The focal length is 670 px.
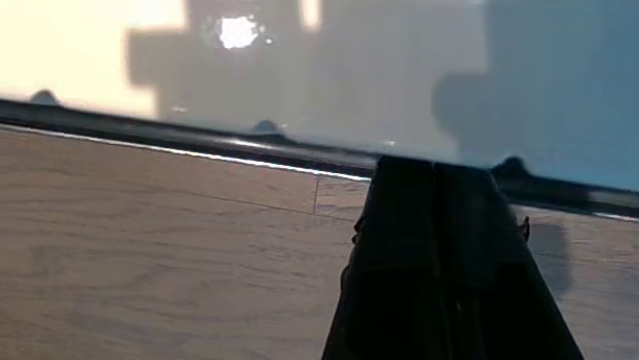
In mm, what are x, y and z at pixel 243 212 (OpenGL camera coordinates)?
(-56, -24, -509)

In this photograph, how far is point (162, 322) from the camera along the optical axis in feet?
1.746

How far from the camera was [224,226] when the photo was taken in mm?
514

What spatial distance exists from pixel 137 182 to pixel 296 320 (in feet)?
0.529

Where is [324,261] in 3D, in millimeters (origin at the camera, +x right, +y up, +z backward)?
(5, -60, -498)

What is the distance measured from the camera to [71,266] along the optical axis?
545 millimetres

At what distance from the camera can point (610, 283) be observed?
1.481ft

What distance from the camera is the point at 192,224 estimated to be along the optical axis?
0.519 metres

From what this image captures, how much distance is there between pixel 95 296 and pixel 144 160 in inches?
4.63

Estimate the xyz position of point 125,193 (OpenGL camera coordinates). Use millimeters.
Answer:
(-147, -10, -529)

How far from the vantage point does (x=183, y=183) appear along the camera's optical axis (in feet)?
1.698

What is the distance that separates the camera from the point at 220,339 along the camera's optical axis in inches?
20.59

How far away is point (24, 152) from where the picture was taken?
543 millimetres

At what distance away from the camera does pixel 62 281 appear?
0.548m
